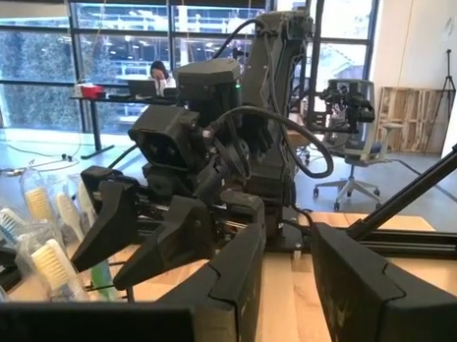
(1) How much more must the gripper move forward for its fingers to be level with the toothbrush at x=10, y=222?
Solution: 12.9 centimeters
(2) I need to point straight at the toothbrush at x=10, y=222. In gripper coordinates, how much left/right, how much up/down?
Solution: Left by 21.2 centimeters, down by 6.3 centimeters
